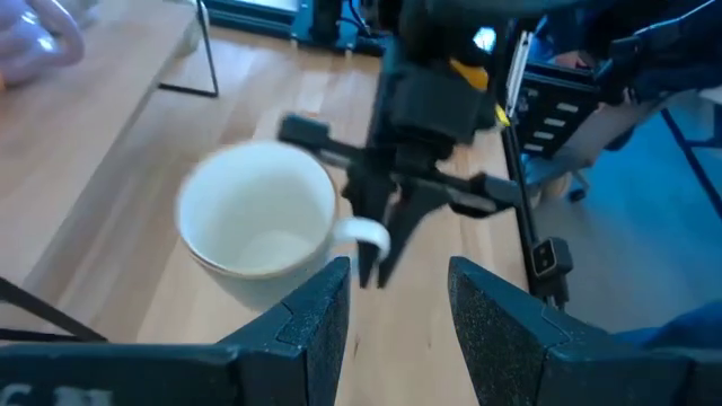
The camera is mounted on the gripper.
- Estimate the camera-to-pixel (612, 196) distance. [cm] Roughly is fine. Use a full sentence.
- Relative to the camera, pixel (612, 196) sits at a depth of 187 cm.
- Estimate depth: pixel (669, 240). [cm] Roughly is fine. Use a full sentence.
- From where the picture was taken, pixel (669, 240) is about 176 cm away.
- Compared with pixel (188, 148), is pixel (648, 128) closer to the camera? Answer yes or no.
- no
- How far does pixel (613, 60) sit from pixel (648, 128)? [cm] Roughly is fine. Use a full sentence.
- distance from pixel (648, 128) to pixel (613, 60) is roughly 200 cm
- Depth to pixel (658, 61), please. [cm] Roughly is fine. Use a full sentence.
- Along the camera's viewing axis, pixel (658, 61) is 70 cm out.
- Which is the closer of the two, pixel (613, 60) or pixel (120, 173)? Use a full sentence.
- Of pixel (613, 60) and pixel (120, 173), nearest the camera position is pixel (120, 173).
